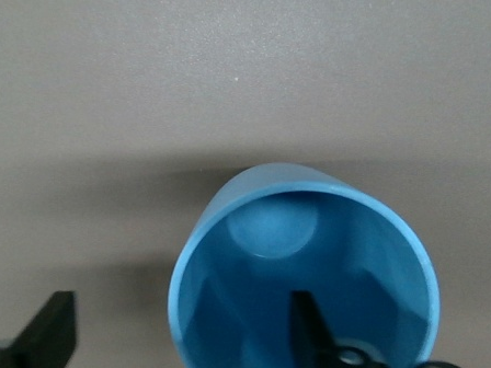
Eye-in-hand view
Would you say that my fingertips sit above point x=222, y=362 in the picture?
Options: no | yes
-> yes
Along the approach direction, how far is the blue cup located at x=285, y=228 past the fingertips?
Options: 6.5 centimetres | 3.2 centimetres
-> 6.5 centimetres
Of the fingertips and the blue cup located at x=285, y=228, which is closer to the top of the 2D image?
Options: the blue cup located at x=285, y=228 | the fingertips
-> the blue cup located at x=285, y=228
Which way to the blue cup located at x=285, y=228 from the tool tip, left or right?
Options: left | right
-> right
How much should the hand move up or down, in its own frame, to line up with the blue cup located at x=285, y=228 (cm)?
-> up 1.2 centimetres
